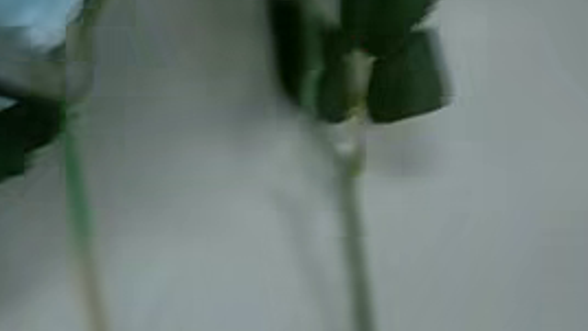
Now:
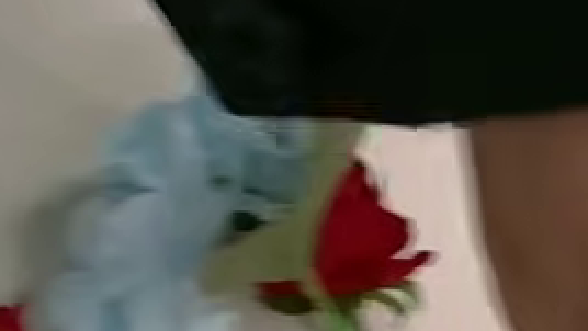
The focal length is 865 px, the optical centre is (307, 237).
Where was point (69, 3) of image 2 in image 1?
out of view
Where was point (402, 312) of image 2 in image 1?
out of view
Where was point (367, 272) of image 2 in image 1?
out of view
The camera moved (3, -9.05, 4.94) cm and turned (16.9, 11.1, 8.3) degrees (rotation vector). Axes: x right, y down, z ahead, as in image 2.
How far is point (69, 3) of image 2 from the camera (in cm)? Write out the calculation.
In image 1: out of view, so can't triangulate
Depth by eye ~ 43.7 cm
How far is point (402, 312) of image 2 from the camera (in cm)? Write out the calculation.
In image 1: out of view, so can't triangulate
Depth by eye ~ 47.2 cm
